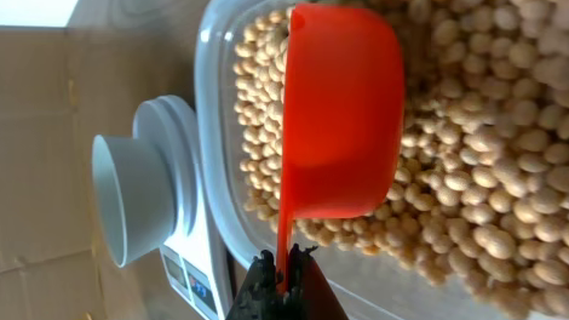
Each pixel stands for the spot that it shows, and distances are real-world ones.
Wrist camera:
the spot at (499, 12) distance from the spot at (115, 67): 606 millimeters.
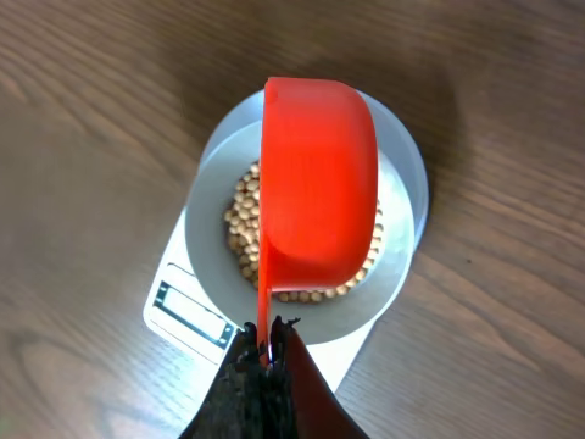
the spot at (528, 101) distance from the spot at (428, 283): 127 millimeters.
